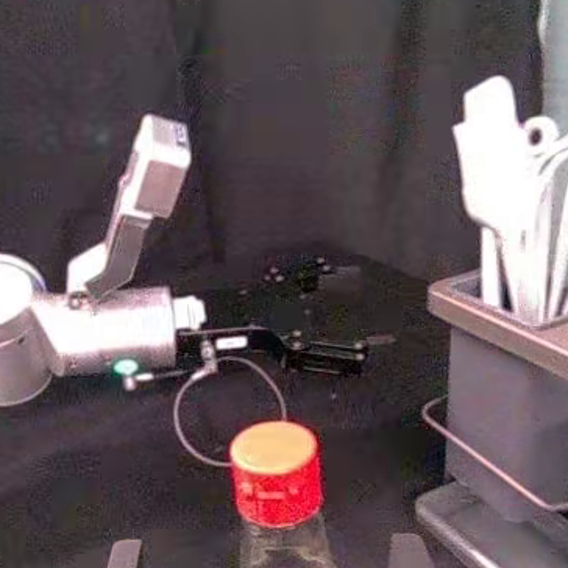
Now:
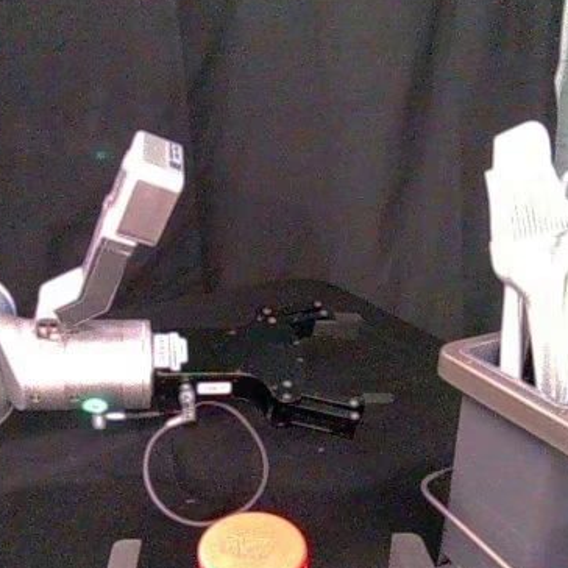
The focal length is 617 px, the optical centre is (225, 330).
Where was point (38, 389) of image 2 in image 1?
[74, 356]
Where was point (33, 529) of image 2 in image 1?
[79, 484]
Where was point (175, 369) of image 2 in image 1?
[195, 328]
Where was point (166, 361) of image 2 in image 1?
[186, 322]
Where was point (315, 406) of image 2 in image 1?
[324, 351]
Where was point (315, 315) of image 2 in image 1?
[319, 271]
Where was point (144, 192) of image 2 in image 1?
[156, 170]
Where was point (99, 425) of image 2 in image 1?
[130, 386]
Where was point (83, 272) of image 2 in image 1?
[106, 247]
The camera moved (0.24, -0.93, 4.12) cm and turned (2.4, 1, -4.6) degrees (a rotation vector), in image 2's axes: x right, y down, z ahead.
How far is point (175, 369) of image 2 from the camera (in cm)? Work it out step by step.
In image 1: (195, 328)
Lens distortion: small
With the camera's turn undone = (195, 328) rotated by (-2.4, -1, 4.6) degrees = (183, 351)
Parallax in y = 351 - 369 = -18 px
Pixels from centre = 351 - 330 = 21 px
Depth = (focal length · move down - pixels from centre · move ahead) / parallax = (617 · (-0.93) - 21 · 4.12) / (-18) = (-573.81 - 86.52) / (-18) = -660.33 / (-18) = 36.7 cm
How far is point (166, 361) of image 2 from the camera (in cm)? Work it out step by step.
In image 1: (186, 322)
Lens distortion: small
With the camera's turn undone = (186, 322) rotated by (-2.4, -1, 4.6) degrees = (175, 344)
Parallax in y = 344 - 361 = -17 px
Pixels from centre = 344 - 330 = 14 px
Depth = (focal length · move down - pixels from centre · move ahead) / parallax = (617 · (-0.93) - 14 · 4.12) / (-17) = (-573.81 - 57.68) / (-17) = -631.49 / (-17) = 37.1 cm
